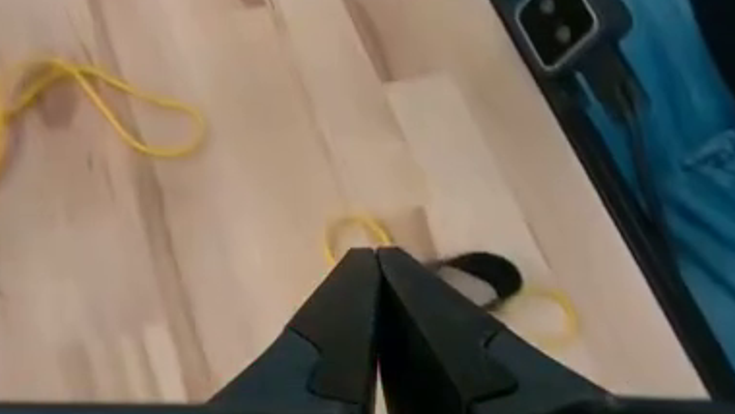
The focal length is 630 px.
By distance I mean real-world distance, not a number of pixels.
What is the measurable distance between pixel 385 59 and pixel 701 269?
1.024 ft

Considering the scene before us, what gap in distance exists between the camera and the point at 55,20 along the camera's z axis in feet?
0.909

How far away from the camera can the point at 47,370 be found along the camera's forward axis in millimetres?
221

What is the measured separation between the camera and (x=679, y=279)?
32.9 cm

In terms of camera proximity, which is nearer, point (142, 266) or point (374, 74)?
point (142, 266)

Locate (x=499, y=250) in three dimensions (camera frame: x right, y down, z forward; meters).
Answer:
(0.062, 0.020, 0.304)

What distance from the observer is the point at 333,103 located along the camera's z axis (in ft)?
1.010

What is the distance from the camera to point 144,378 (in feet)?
0.758

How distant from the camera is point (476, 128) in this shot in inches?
13.00

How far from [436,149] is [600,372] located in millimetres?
127

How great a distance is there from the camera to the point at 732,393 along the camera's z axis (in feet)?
1.022

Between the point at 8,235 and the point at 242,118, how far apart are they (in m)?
0.110

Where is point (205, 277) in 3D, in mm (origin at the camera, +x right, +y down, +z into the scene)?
(-66, 29, 253)

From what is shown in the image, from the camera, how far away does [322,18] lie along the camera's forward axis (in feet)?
1.076

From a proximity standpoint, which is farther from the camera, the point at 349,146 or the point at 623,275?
the point at 623,275

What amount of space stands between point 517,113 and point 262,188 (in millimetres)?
150

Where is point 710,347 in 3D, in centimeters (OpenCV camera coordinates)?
(16.5, 6.7, 31.9)

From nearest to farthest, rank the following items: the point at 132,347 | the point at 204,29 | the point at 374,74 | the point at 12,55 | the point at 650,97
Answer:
the point at 132,347, the point at 12,55, the point at 204,29, the point at 374,74, the point at 650,97

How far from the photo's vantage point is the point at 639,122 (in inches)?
13.18

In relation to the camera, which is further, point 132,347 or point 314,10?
point 314,10

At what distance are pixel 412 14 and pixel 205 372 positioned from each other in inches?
8.73

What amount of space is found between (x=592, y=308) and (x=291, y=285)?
146mm

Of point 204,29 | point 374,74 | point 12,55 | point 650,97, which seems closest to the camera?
point 12,55
